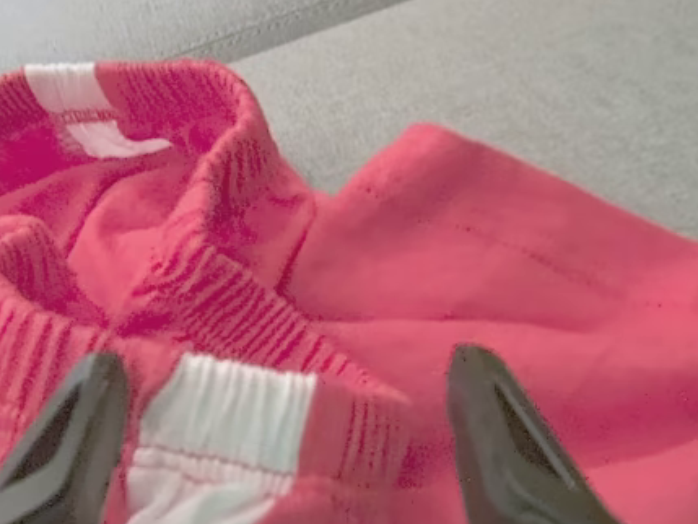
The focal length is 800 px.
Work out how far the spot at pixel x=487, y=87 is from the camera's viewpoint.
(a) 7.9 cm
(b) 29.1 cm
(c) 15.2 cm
b
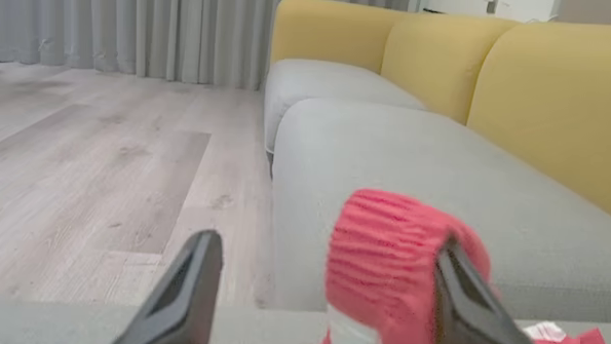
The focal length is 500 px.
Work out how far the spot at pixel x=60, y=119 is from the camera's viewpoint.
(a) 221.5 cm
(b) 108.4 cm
a
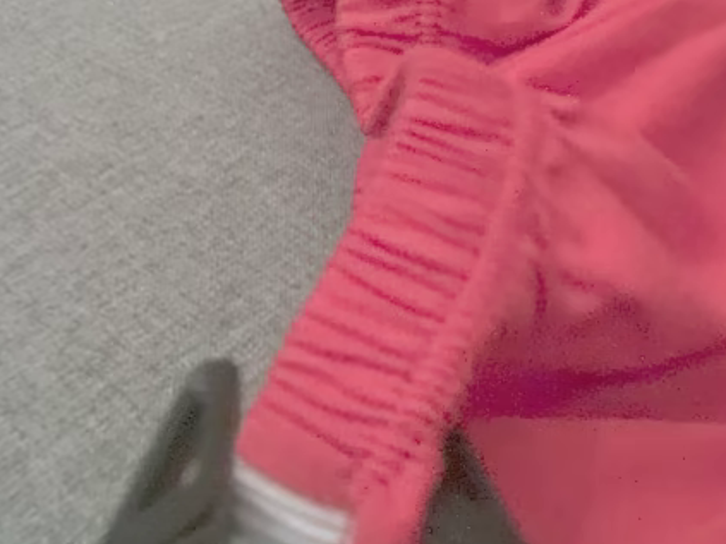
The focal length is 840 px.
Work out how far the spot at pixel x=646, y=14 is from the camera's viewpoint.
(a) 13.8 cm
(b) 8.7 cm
a
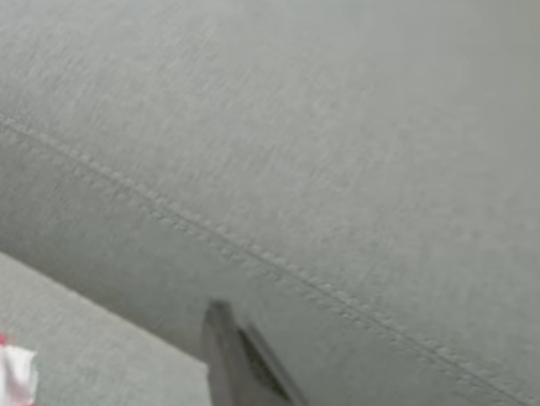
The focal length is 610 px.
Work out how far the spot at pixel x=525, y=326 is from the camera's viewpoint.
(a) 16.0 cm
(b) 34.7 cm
b
